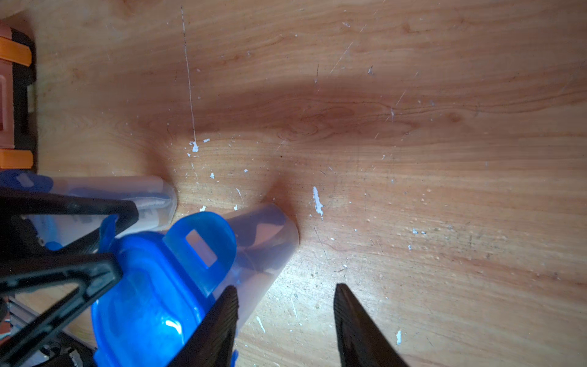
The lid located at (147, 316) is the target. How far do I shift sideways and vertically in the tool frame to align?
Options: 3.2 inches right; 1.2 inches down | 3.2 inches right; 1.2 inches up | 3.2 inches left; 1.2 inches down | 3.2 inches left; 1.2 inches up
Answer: 3.2 inches left; 1.2 inches down
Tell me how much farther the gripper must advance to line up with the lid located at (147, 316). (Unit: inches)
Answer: 0.4 inches
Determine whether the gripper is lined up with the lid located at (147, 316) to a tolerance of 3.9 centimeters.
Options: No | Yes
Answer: No
